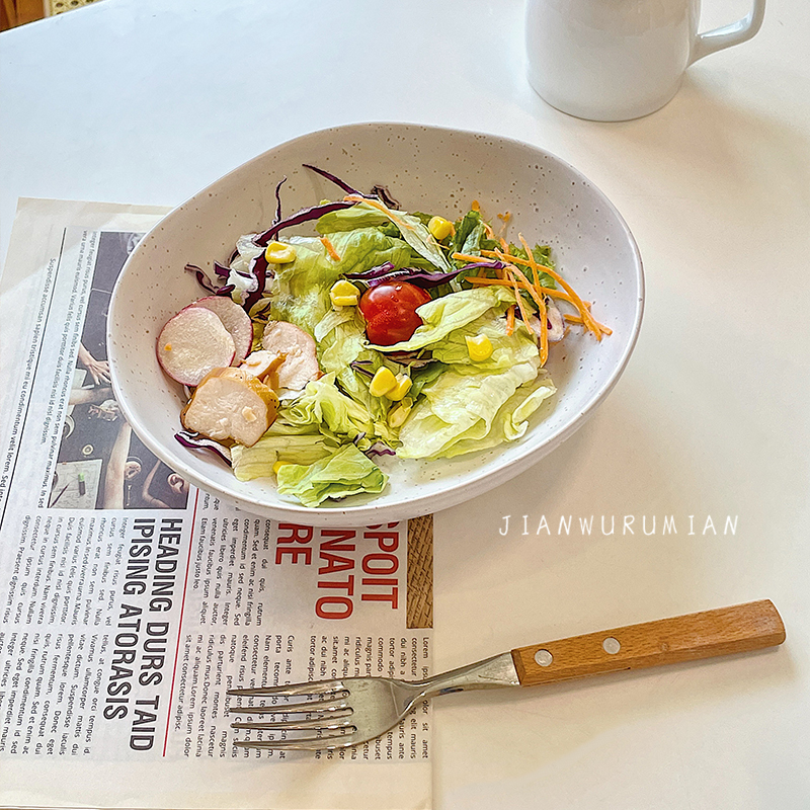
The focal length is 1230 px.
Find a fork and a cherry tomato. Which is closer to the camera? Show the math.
Fork: at (511, 668), depth: about 42.7 cm
Cherry tomato: at (392, 312), depth: about 47.5 cm
Compare the depths: 42.7 < 47.5
Answer: fork
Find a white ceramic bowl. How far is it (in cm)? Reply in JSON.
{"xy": [416, 188], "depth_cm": 51.5}
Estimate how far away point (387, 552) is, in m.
0.46
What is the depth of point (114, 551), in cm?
45.9
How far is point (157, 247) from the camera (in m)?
0.47
